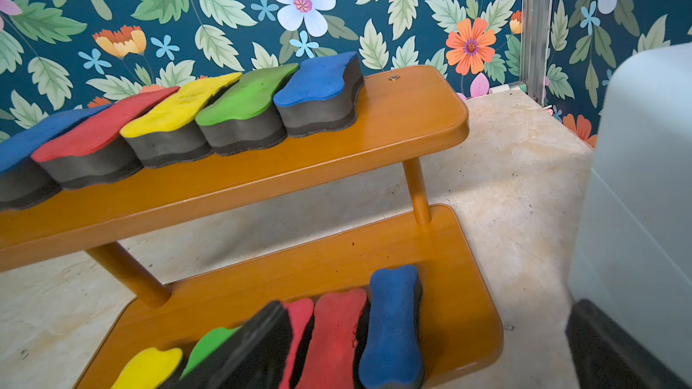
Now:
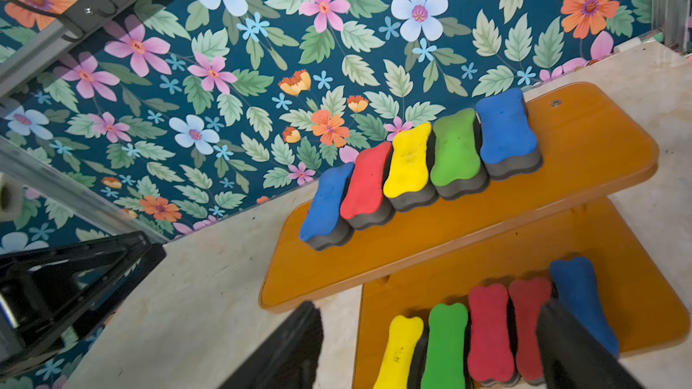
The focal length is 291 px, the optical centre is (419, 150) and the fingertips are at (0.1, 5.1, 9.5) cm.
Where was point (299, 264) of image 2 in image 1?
out of view
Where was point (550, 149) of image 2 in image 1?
[368, 111]
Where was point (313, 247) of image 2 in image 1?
out of view
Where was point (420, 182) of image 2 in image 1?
[179, 121]
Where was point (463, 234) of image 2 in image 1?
[215, 190]
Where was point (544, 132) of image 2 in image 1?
[371, 98]
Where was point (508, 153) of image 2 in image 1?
[306, 96]
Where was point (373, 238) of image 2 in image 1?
[84, 198]
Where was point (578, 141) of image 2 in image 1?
[399, 108]
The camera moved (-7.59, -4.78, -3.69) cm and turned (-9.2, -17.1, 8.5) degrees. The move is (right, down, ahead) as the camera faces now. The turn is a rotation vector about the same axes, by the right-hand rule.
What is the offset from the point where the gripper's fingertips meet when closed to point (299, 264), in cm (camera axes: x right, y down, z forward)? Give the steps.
Same point in image 1: out of view, so can't triangulate
Depth ~ 23.0 cm
Right of the camera ~ -9.6 cm
Down from the camera ~ 8.5 cm
Offset = (right, down, depth) - fingertips = (-9.6, 8.5, 23.0) - (0.1, 5.1, 9.5) = (-9.7, 3.4, 13.5) cm
Between the fingers? no
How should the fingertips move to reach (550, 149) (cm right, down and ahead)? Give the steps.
Same point in image 1: (368, 111)
Lens distortion: small
With the camera's turn undone = (368, 111) rotated by (9.2, 17.1, -8.5) degrees = (446, 64)
Shift in x = 446 - 550 = -104 px
Pixels from centre = 446 - 419 = 27 px
Depth = (focal length * move right - pixels from centre * move ahead) / shift = (291 * (-7.59) - 27 * (-3.69)) / (-104) = (-2208.69 - (-99.63)) / (-104) = -2109.06 / (-104) = 20.3 cm
Right of the camera = (x - centre x) * depth / focal length = (550 - 419) * 20.3 / 291 = 9.1 cm
Down from the camera = (y - centre y) * depth / focal length = (149 - 150) * 20.3 / 291 = -0.1 cm
Offset = (right, down, depth) - fingertips = (9.1, -0.1, 20.3) - (0.1, 5.1, 9.5) = (9.0, -5.2, 10.8) cm
Between the fingers? no
